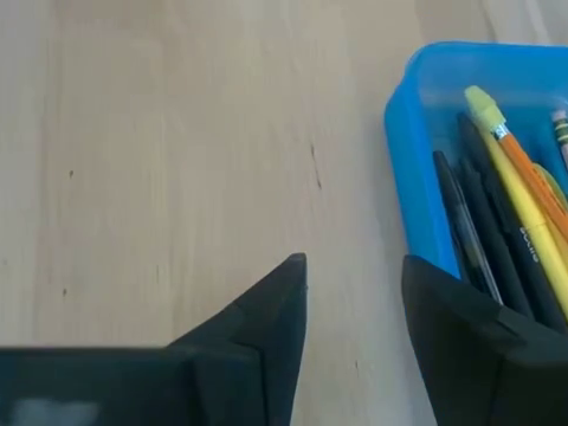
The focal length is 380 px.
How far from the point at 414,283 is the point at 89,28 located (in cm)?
18.1

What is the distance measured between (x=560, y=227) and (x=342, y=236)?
110 millimetres

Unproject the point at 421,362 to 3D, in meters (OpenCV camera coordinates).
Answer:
(0.032, 0.035, 0.087)

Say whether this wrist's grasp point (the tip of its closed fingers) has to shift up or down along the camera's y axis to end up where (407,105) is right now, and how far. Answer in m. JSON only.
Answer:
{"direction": "up", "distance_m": 0.066}

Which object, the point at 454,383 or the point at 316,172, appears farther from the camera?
the point at 316,172

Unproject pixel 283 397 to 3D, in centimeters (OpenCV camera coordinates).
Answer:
(0.0, 3.7, 7.8)

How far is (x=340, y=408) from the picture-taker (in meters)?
0.155

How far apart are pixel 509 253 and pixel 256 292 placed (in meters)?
0.158

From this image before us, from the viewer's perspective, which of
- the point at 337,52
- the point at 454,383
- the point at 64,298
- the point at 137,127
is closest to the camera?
the point at 454,383

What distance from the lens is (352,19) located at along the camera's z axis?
208 mm

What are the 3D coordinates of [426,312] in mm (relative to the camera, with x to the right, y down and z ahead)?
(31, 22, 82)

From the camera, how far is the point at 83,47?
7.03 inches

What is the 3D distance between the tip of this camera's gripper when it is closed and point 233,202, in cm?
7.9

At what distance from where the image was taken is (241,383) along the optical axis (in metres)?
0.050

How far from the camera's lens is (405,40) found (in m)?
0.210

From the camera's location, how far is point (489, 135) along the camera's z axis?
0.624ft

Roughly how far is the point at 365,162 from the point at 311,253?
5.3 centimetres

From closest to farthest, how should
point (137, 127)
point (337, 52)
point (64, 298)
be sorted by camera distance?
point (64, 298) < point (137, 127) < point (337, 52)

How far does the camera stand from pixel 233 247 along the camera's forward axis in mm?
165

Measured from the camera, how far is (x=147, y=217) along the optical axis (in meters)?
0.163

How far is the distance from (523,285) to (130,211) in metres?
0.186

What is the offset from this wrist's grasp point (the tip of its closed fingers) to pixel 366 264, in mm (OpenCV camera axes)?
(17, 5, 64)

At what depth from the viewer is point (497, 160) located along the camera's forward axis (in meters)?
0.189

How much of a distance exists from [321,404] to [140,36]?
18.2cm

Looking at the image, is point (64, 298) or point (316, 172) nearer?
point (64, 298)

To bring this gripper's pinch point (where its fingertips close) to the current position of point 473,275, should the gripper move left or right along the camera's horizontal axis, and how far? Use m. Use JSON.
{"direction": "right", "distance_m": 0.070}
